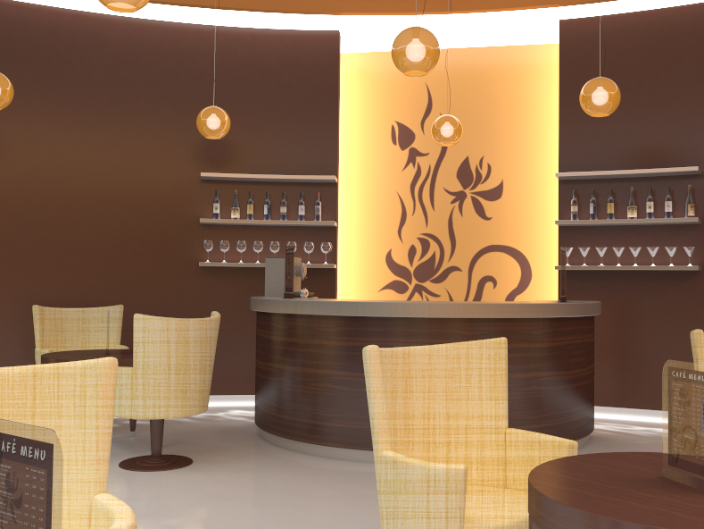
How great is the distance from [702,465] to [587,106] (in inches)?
164

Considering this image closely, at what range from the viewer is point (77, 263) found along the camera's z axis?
7.62m

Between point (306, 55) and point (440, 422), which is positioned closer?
point (440, 422)

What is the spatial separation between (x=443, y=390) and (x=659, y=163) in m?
5.03

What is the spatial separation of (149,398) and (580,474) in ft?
11.2

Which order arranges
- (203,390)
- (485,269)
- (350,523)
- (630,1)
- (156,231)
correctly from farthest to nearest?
1. (485,269)
2. (156,231)
3. (630,1)
4. (203,390)
5. (350,523)

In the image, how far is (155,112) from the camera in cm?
787

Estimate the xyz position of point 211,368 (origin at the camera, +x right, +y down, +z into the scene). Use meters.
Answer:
(-0.94, 0.70, 5.39)

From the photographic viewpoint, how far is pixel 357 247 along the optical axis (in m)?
8.76

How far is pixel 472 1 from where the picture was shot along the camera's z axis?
7.54 m

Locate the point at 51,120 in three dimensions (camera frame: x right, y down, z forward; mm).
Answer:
(-2824, -1355, 7557)

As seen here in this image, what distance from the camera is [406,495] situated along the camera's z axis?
8.10 feet

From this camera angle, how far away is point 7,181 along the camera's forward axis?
7390 mm

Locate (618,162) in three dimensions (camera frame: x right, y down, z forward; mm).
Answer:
(2505, -959, 7325)

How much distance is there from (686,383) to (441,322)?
10.5 feet

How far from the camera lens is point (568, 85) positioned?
7528 mm

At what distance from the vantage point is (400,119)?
8.69 metres

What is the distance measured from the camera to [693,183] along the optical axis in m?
7.01

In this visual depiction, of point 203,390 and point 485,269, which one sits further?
point 485,269

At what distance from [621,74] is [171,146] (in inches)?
173

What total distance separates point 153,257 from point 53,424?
5853 mm

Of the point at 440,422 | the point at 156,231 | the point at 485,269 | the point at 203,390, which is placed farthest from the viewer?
the point at 485,269

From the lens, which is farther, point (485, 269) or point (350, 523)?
point (485, 269)
